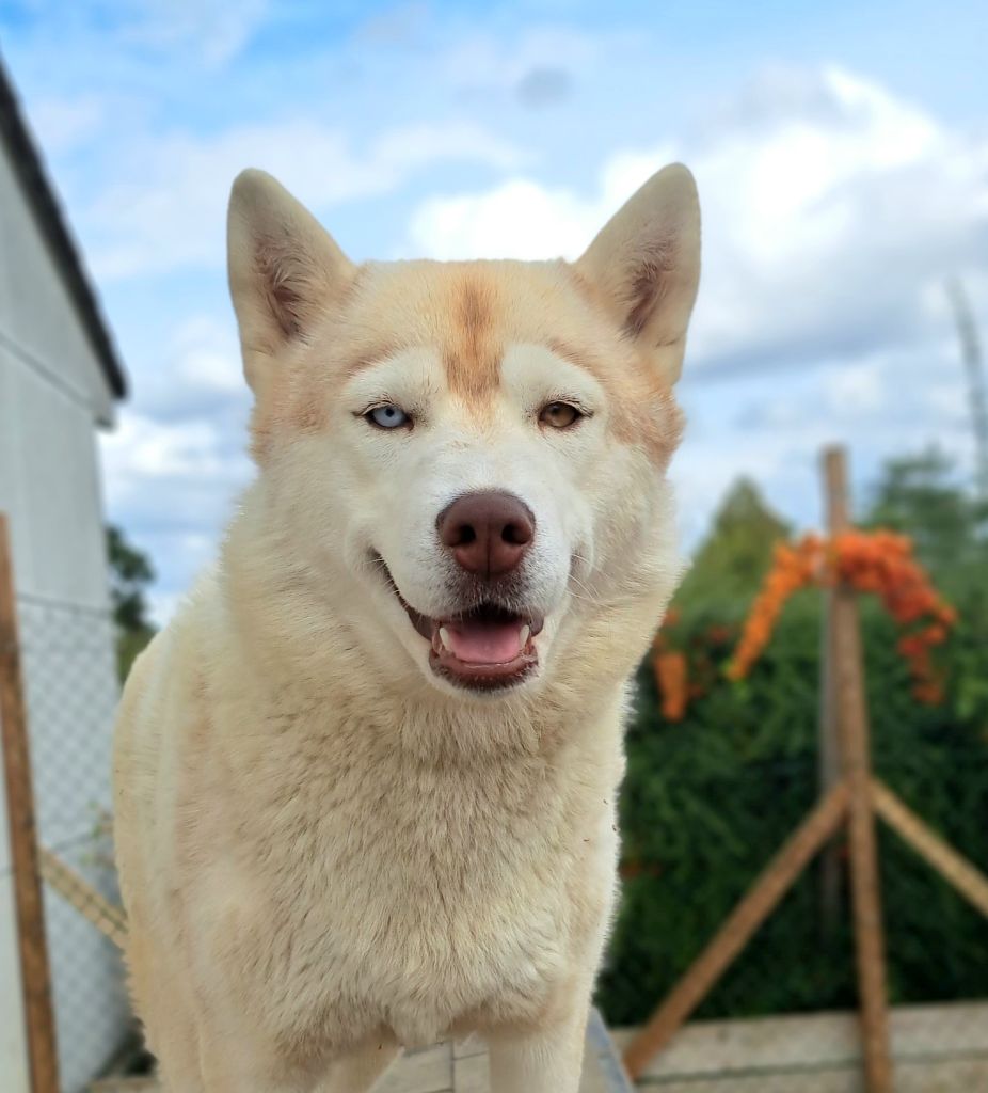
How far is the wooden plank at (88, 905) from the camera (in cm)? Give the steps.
Endpoints: (38, 858), (126, 937)
Real size ≈ 35.9 cm
Size in pixels = √((126 − 38)² + (937 − 858)²) = 118 px
Focal length ≈ 1110 px
Depth = focal length × real size ÷ size in pixels = 1110 × 35.9 ÷ 118 = 337.7 cm
